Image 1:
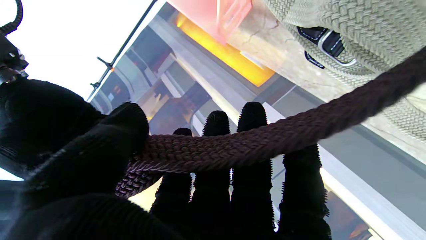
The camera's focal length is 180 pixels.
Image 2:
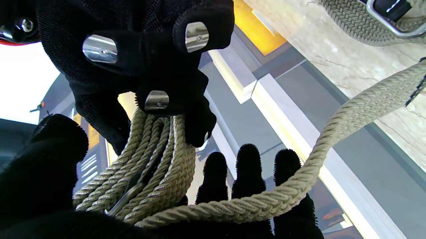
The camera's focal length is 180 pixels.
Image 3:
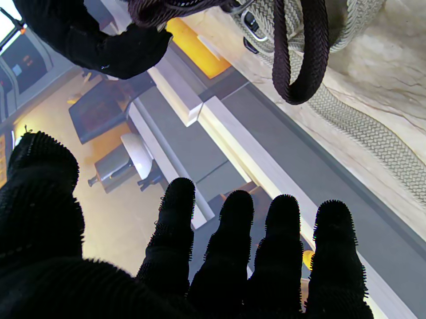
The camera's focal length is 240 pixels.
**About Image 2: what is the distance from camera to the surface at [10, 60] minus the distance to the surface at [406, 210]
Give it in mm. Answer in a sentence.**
Seen from the camera, the surface at [10, 60] lies further off than the surface at [406, 210] by about 616 millimetres.

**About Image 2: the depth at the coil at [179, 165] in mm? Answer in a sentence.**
The coil at [179, 165] has a depth from the camera of 98 millimetres.

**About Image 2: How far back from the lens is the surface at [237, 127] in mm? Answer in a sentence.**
Relative to the camera, the surface at [237, 127] sits at a depth of 442 millimetres.

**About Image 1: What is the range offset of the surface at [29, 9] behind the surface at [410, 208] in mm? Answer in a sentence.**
Taking the surface at [410, 208] as the reference, the surface at [29, 9] is farther away by 445 millimetres.

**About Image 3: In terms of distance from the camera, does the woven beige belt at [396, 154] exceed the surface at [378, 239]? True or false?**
false

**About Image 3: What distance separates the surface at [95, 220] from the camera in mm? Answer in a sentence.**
Along the camera's viewing axis, the surface at [95, 220] is 520 millimetres out.

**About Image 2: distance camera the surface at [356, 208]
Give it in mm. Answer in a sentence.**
Measured from the camera, the surface at [356, 208] is 304 millimetres away.

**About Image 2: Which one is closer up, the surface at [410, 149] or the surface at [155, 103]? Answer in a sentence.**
Between the surface at [410, 149] and the surface at [155, 103], the lens is nearest to the surface at [155, 103].

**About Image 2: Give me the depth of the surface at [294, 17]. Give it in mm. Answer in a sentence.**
The surface at [294, 17] is at a depth of 341 millimetres.

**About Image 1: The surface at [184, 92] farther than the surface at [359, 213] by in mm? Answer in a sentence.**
The additional distance from the camera to the surface at [184, 92], beyond the surface at [359, 213], is 357 millimetres.

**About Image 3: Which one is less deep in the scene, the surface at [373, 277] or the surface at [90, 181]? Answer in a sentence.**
Of the surface at [90, 181] and the surface at [373, 277], the one nearer the lens is the surface at [373, 277].

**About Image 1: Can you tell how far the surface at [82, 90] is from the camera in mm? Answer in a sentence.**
The distance from the camera to the surface at [82, 90] is 1033 millimetres.

